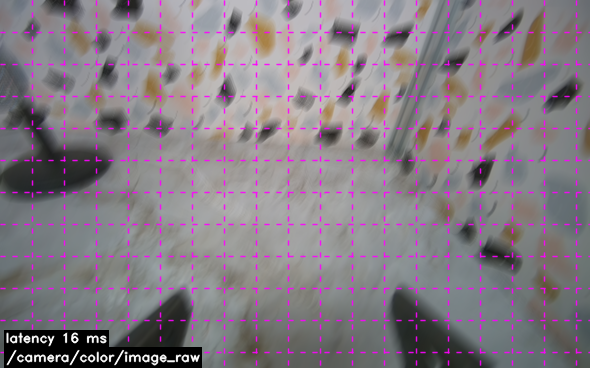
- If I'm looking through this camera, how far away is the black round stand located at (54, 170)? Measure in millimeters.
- 291 millimetres
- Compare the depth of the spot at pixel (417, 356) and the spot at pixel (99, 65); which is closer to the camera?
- The spot at pixel (417, 356)
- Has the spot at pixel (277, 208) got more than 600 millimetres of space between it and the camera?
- No
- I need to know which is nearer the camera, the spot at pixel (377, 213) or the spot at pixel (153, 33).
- The spot at pixel (377, 213)
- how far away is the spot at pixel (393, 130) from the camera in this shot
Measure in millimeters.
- 508 millimetres
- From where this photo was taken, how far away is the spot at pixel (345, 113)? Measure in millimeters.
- 488 millimetres
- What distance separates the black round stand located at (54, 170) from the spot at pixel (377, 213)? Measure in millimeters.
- 467 millimetres
